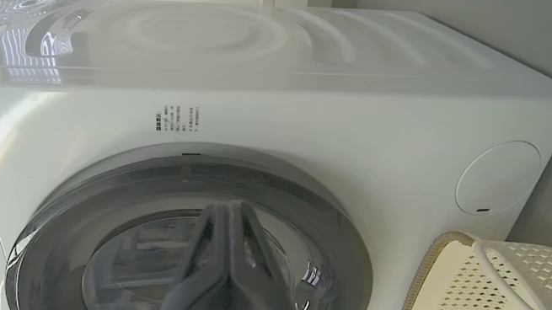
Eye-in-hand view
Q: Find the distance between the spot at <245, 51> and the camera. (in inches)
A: Maybe 18.9 inches.
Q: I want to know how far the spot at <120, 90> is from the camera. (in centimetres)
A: Maybe 37.3 centimetres.
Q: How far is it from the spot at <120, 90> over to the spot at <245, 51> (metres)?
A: About 0.166 metres apart.
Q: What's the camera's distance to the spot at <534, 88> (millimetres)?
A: I'd say 467 millimetres.
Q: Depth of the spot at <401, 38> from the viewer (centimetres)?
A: About 57.5 centimetres from the camera.
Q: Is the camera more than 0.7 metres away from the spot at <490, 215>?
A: nope
